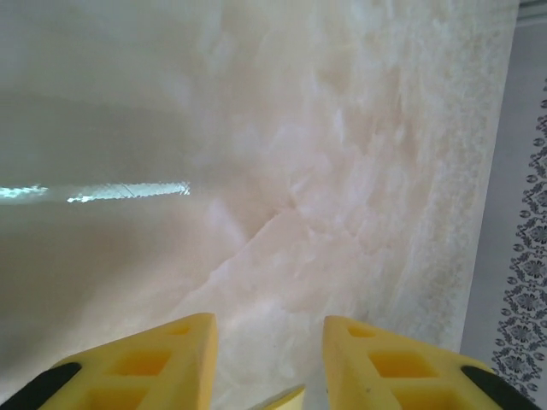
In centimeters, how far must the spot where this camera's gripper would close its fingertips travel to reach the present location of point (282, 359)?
8.7

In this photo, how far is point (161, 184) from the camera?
0.343ft

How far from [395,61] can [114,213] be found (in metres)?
0.192

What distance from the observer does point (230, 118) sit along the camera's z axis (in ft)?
0.394

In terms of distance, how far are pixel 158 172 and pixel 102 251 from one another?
0.028 meters

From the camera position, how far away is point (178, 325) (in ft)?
0.267

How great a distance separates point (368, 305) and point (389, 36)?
0.177m

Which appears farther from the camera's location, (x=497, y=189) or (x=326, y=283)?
(x=497, y=189)

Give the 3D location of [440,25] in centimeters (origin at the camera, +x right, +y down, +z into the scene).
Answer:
(13.3, -14.1, 25.6)

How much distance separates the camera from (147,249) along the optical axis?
0.104 m

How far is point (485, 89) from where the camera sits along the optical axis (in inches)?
15.40

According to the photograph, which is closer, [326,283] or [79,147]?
[79,147]

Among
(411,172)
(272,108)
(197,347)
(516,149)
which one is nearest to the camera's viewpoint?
(197,347)

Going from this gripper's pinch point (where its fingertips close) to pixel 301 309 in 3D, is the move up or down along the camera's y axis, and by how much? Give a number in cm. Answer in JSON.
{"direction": "down", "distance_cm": 1.9}

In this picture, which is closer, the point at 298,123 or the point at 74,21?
the point at 74,21

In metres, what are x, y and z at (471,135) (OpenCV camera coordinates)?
(0.231, -0.082, 0.378)

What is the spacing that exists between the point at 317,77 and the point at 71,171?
0.367 ft

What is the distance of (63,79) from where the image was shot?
0.264 ft

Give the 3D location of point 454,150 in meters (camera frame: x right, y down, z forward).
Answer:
(0.188, -0.058, 0.338)

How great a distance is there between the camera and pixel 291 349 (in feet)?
0.570

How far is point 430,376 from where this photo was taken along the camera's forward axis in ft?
0.205

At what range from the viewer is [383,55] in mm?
196

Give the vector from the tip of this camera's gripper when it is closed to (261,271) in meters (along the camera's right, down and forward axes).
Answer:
(-0.004, -0.007, 0.052)

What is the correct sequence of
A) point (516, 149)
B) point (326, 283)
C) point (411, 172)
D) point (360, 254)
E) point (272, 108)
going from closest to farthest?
point (272, 108) < point (326, 283) < point (360, 254) < point (411, 172) < point (516, 149)

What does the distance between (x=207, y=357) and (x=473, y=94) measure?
15.68 inches

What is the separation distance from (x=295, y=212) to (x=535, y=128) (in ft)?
1.909

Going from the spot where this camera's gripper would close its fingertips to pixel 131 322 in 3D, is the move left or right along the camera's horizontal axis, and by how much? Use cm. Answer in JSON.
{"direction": "left", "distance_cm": 4.3}
